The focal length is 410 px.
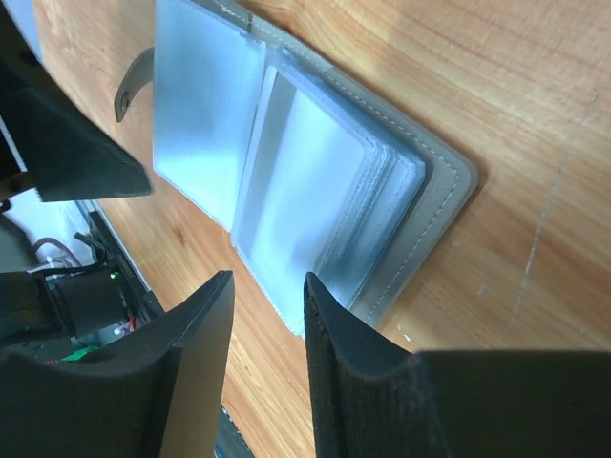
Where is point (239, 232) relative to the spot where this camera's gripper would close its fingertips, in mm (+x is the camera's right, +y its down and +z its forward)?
(-16, -17, 38)

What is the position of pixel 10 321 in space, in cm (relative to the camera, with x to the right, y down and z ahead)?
(-24.5, 7.7, 32.4)

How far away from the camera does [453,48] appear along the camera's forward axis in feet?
0.341

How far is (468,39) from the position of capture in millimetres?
101

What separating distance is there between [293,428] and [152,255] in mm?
192

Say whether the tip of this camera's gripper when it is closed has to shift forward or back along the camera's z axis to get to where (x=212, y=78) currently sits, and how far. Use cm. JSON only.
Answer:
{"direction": "forward", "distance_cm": 2.2}

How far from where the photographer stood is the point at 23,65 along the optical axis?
164mm

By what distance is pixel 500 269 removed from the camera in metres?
0.112

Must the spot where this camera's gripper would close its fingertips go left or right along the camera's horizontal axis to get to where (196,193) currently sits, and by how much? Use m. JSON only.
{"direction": "left", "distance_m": 0.043}

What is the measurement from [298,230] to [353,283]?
2.9 cm

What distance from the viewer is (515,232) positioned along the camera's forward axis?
0.350 feet

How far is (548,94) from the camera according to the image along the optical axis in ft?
0.301

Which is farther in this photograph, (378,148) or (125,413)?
(378,148)

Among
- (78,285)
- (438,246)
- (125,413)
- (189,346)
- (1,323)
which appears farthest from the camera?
(78,285)

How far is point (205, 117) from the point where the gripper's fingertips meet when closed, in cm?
8.3

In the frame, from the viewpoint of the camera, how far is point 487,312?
0.119 metres

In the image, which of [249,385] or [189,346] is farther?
[249,385]

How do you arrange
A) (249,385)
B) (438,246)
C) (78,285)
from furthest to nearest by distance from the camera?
(78,285), (249,385), (438,246)

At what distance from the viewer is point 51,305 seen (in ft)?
1.198

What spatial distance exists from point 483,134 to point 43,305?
0.389m

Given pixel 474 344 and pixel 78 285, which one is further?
pixel 78 285

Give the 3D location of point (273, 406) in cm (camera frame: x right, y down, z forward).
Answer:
(-2.0, 10.9, 25.0)

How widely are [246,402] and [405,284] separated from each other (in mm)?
192

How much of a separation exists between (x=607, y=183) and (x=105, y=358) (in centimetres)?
10.5

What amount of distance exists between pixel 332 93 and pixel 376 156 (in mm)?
29

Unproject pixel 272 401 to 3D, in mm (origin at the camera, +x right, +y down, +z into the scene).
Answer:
(-20, 105, 250)

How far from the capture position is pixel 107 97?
32.1 cm
